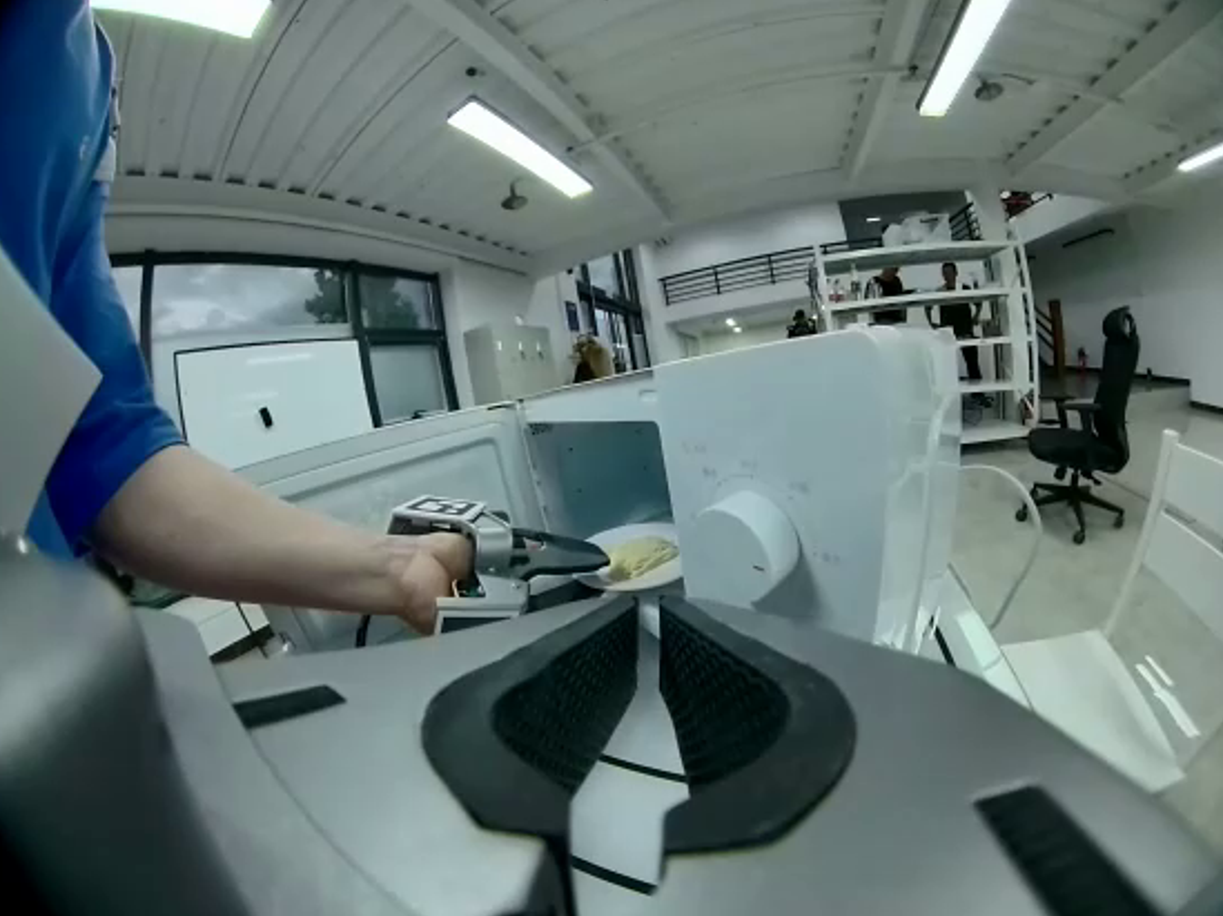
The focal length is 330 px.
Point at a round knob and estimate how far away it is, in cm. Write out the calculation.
Location: (745, 544)
Edge pixels: (697, 514), (774, 592)
Size in pixels = √((774 - 697)² + (592 - 514)²) = 110 px
Actual size ≈ 3.7 cm
Distance from the camera = focal length · actual size / size in pixels = 330 · 3.7 / 110 = 11.1 cm
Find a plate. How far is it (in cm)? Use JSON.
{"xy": [649, 582], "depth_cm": 29.6}
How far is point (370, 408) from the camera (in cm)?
206.1
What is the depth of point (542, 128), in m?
1.731
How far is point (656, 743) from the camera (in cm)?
18.4
